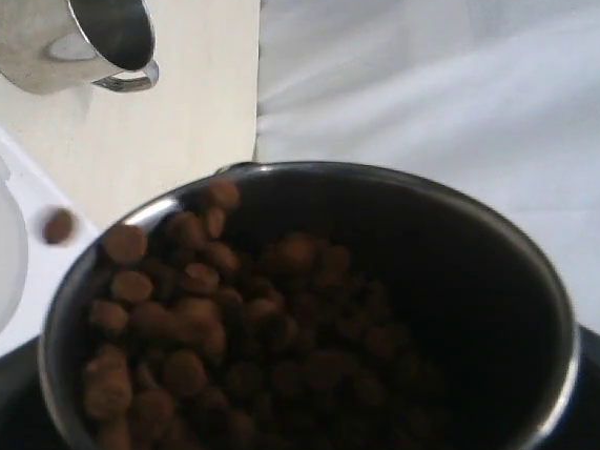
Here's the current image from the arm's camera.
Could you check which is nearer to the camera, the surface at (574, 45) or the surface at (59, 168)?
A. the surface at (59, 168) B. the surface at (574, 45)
A
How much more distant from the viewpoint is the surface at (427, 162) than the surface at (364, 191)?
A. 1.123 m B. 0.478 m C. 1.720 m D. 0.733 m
B
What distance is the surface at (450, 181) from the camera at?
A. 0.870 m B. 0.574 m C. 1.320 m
B
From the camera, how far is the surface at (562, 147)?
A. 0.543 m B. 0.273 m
A
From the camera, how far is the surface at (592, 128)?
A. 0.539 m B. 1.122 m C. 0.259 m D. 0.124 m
A
